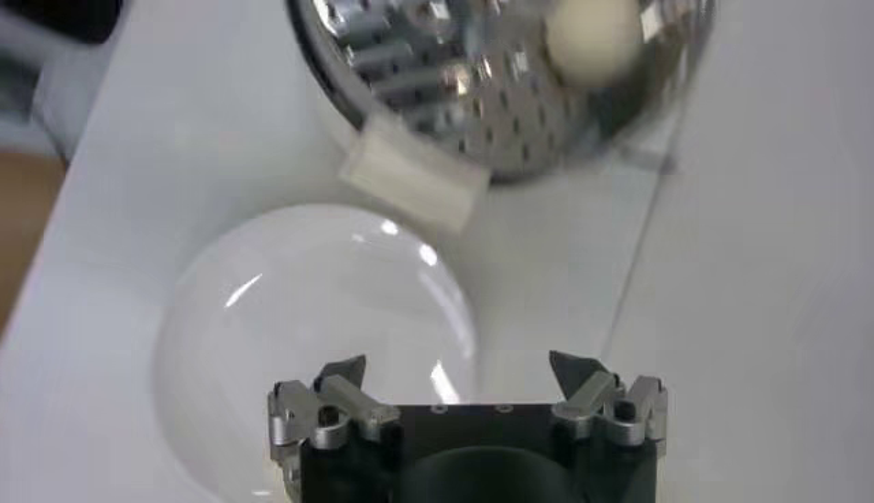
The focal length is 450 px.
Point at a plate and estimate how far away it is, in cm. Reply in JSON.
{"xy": [273, 328], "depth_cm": 44.6}
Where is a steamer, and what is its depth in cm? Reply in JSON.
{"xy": [437, 81], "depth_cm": 33.6}
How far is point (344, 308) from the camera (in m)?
0.464
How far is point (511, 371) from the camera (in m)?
0.522
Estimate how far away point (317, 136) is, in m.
0.454
